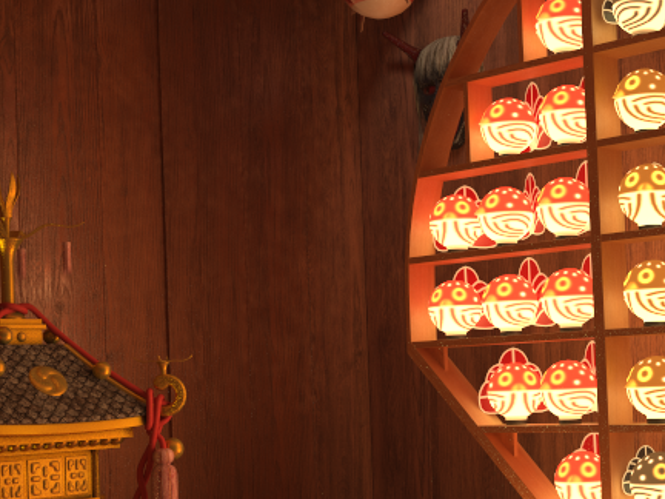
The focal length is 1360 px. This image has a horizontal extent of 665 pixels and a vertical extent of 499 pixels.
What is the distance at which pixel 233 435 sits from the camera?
4.11m

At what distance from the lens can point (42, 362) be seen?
3.20 meters

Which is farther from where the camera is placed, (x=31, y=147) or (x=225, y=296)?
(x=225, y=296)

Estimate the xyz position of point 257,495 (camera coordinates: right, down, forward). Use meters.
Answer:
(-0.23, 0.75, 4.16)

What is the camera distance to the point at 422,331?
11.7 ft

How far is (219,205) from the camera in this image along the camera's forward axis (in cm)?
416

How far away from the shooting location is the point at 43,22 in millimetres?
3810

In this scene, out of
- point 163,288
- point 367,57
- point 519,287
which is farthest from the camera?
point 367,57

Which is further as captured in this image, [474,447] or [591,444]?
[474,447]

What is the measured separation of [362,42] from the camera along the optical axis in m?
4.62

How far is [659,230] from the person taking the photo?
9.86 feet

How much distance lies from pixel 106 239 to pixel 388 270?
3.34 ft

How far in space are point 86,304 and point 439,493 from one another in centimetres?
128

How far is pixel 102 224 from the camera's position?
387cm

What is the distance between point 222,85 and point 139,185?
1.50ft

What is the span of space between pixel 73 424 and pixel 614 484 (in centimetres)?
124

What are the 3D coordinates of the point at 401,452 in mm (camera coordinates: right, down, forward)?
(223, 661, 4410)

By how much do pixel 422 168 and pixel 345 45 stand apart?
1.17 metres

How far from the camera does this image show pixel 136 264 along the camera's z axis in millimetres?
3936

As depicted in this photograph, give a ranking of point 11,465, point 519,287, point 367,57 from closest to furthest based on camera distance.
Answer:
point 11,465, point 519,287, point 367,57

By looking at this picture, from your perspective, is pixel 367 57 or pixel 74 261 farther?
pixel 367 57

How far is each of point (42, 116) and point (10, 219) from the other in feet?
1.80

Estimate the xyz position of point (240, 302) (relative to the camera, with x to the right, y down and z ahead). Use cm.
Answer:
(-28, 16, 418)
